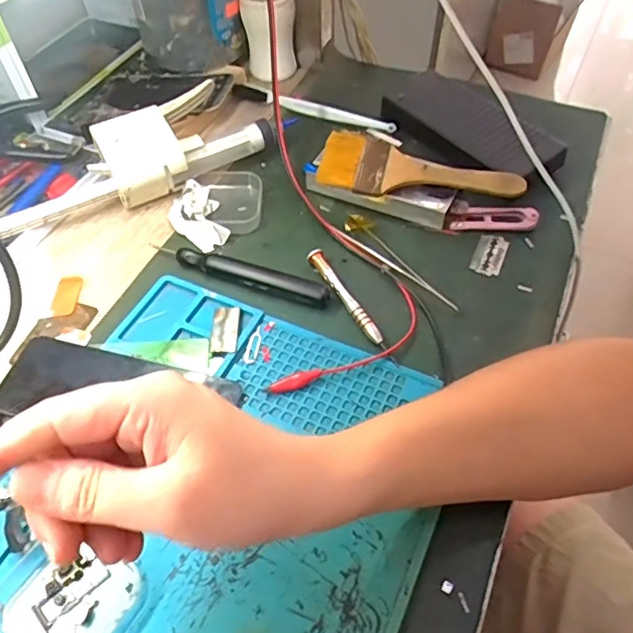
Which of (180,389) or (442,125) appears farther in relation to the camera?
(442,125)

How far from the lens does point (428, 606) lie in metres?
0.296

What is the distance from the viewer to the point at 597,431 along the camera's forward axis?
0.296m

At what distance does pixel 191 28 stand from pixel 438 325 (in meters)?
0.390

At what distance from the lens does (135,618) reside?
0.295 metres

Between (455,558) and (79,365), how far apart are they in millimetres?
266

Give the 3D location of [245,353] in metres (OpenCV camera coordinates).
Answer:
(-0.049, 0.025, 0.393)

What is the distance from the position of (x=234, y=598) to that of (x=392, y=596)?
0.084 meters

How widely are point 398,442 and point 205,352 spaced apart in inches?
7.14

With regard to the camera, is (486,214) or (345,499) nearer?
(345,499)

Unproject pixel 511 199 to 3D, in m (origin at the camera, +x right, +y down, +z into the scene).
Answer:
(0.158, -0.095, 0.458)

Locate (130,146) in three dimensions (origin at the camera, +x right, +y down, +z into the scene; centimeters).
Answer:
(-15.1, -13.8, 45.9)

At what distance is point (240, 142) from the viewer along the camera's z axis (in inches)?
19.77

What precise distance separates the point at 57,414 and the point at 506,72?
2.233 meters

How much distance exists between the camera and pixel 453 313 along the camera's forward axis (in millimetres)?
407

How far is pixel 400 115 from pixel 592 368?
0.324 meters

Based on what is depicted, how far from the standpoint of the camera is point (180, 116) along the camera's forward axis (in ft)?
1.712

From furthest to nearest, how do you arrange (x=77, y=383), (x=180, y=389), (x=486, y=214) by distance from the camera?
(x=486, y=214) → (x=77, y=383) → (x=180, y=389)

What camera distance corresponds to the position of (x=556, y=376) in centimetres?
30.0

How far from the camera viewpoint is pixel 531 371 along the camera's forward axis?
11.81 inches

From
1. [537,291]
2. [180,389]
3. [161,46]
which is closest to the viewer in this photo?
[180,389]

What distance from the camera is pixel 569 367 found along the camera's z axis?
0.305 meters
